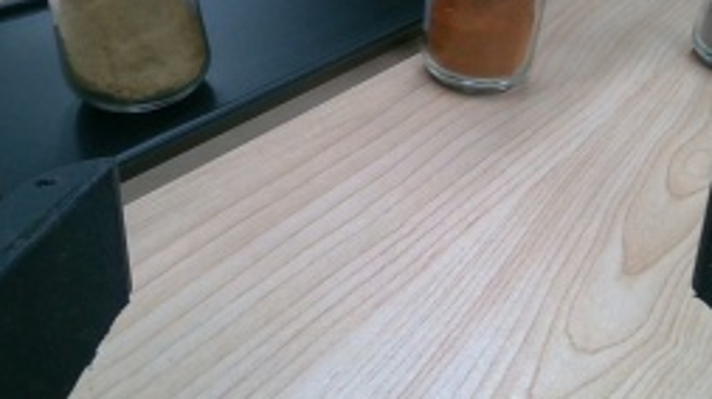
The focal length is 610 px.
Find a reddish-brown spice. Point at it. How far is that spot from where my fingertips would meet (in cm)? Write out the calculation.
Where the fingertips would meet: at (395, 185), depth ~ 11.4 cm
Reddish-brown spice: at (482, 12), depth ~ 29.5 cm
Forward = object depth - fingertip depth = 29.5 - 11.4 = 18.1 cm
Right of the fingertips ~ 5.7 cm
Down from the fingertips ~ -7.1 cm
Straight-line distance = sqrt(forward**2 + right**2 + down**2) = sqrt(18.1**2 + 5.7**2 + (-7.1)**2) = 20.3 cm
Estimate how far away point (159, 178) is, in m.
0.266
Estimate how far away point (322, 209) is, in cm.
25.0
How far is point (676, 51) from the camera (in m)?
0.373
